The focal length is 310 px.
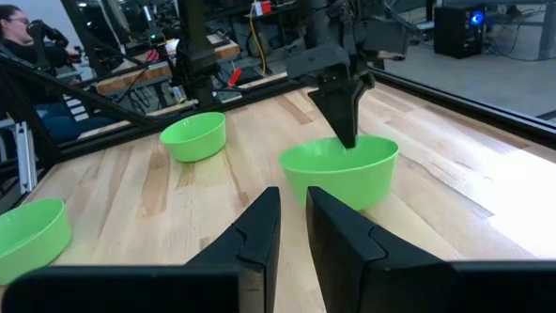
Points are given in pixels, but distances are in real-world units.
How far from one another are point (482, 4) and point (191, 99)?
3251 mm

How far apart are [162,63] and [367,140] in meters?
1.517

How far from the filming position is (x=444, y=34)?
3127 mm

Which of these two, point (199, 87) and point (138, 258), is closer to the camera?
point (138, 258)

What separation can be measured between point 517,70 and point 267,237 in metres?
3.291

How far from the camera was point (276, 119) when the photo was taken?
1.972 feet

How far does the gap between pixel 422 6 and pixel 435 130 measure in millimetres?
4962

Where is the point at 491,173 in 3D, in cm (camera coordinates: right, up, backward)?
(23.0, -1.8, -33.4)

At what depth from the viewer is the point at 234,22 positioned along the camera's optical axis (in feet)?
12.804

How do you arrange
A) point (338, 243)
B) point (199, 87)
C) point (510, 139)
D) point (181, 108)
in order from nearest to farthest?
point (338, 243) < point (510, 139) < point (199, 87) < point (181, 108)

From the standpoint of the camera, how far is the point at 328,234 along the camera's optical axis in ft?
0.272

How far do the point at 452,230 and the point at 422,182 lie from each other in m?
0.076

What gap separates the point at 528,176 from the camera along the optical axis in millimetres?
320

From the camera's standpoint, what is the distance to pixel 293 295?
10.18 inches

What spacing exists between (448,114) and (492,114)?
0.064m

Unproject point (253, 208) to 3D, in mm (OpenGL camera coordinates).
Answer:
(-7, -14, -86)

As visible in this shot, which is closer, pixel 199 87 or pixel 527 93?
pixel 199 87

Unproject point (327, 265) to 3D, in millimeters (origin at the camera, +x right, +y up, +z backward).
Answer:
(13, -30, -85)

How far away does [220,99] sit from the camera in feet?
2.369

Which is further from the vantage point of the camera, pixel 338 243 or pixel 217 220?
pixel 217 220

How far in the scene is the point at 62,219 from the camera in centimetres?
37.8

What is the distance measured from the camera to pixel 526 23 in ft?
8.943

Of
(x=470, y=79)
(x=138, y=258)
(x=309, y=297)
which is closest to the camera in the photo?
(x=309, y=297)
